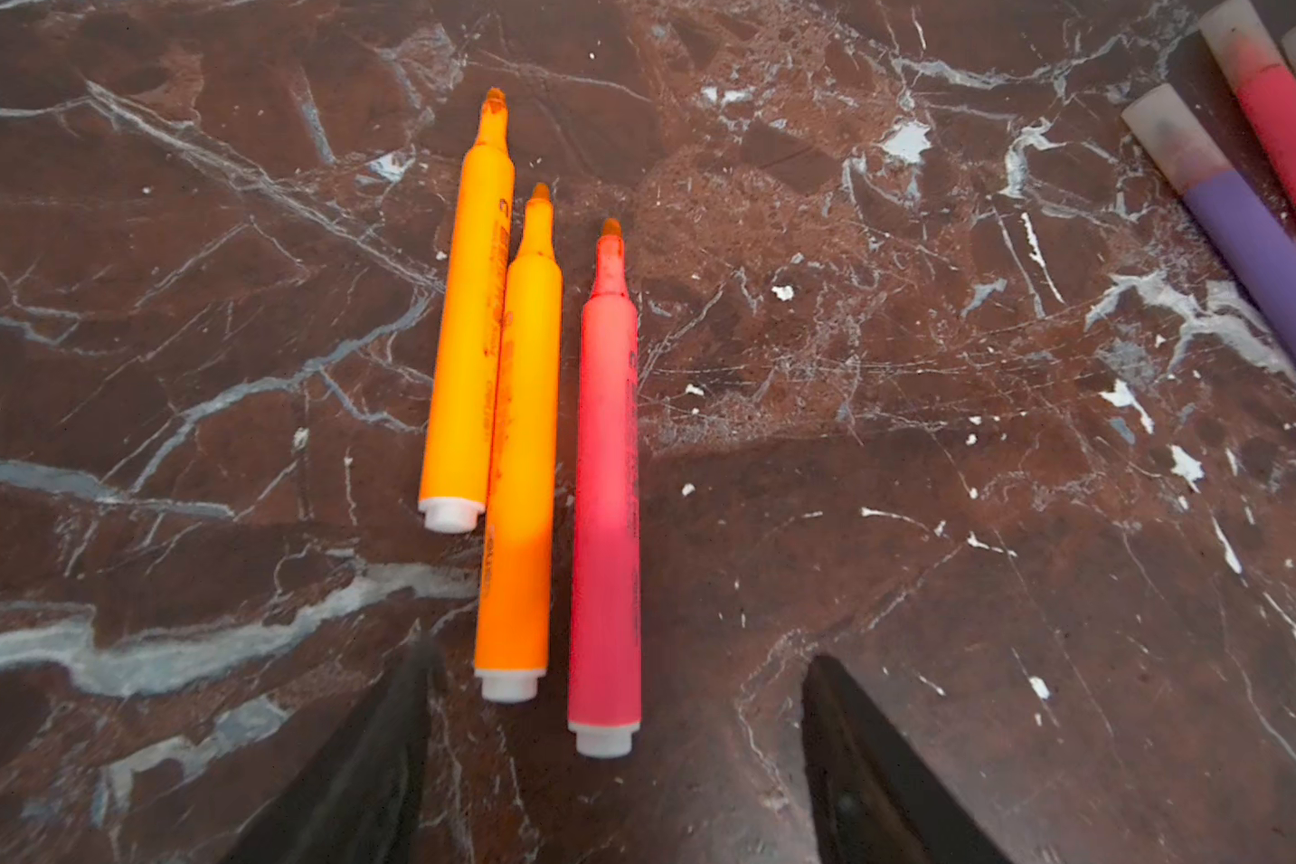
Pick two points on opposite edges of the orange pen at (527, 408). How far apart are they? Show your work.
True span ≈ 12.2 cm
Endpoints: (507, 702), (544, 184)
Apparent span = √((544 − 507)² + (702 − 184)²) = 519 px
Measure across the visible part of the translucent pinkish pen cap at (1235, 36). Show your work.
True span ≈ 3.2 cm
Endpoints: (1218, 6), (1257, 73)
Apparent span = √((1257 − 1218)² + (73 − 6)²) = 78 px
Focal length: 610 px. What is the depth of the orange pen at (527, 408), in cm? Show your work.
Distance = focal length × true span / apparent span = 610 × 12.2 / 519 = 14.3 cm
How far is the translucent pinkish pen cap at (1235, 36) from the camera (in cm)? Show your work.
Distance = focal length × true span / apparent span = 610 × 3.2 / 78 = 25.0 cm
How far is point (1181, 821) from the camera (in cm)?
14.4
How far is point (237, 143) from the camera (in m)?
0.179
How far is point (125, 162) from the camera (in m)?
0.173
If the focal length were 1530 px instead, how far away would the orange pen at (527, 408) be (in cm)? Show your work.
Distance = focal length × true span / apparent span = 1530 × 12.2 / 519 = 36.0 cm
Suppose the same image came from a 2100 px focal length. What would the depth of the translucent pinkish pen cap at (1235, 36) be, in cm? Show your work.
Distance = focal length × true span / apparent span = 2100 × 3.2 / 78 = 86.2 cm
